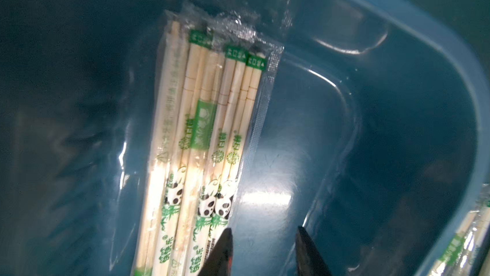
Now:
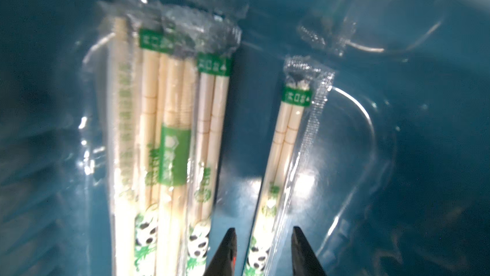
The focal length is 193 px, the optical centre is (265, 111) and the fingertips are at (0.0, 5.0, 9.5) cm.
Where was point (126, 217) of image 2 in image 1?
[159, 177]
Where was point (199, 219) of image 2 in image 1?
[212, 178]
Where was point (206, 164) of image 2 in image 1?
[222, 130]
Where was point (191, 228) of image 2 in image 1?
[204, 188]
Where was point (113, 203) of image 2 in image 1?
[152, 164]
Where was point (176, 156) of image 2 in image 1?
[206, 125]
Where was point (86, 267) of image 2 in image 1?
[112, 233]
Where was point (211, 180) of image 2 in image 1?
[225, 144]
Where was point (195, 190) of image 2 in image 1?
[212, 152]
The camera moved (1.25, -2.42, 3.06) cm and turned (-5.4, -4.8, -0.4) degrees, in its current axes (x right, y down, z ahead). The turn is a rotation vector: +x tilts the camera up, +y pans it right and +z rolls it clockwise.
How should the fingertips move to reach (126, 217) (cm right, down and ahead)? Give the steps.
Match in image 1: (159, 177)
Lens distortion: small
With the camera's turn undone = (159, 177) rotated by (5.4, 4.8, 0.4) degrees = (181, 154)
Parallax in y = 154 - 217 = -63 px
Pixels from centre = 154 - 111 = 43 px
Depth = (focal length × move down - pixels from centre × move ahead) / parallax = (193 × (-2.42) - 43 × 3.06) / (-63) = (-467.06 - 131.58) / (-63) = -598.64 / (-63) = 9.5 cm
Right of the camera ≈ -6.8 cm
Down from the camera ≈ 4.9 cm
Offset = (right, down, depth) - fingertips = (-6.8, 4.9, 9.5) - (0.0, 5.0, 9.5) = (-6.8, -0.1, 0.0) cm
Between the fingers? no
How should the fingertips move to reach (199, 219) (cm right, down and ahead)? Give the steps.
Match in image 1: (212, 178)
Lens distortion: small
With the camera's turn undone = (212, 178) rotated by (5.4, 4.8, 0.4) degrees = (230, 157)
Parallax in y = 157 - 219 = -62 px
Pixels from centre = 157 - 111 = 46 px
Depth = (focal length × move down - pixels from centre × move ahead) / parallax = (193 × (-2.42) - 46 × 3.06) / (-62) = (-467.06 - 140.76) / (-62) = -607.82 / (-62) = 9.8 cm
Right of the camera ≈ -3.3 cm
Down from the camera ≈ 5.1 cm
Offset = (right, down, depth) - fingertips = (-3.3, 5.1, 9.8) - (0.0, 5.0, 9.5) = (-3.3, 0.1, 0.3) cm
Between the fingers? maybe
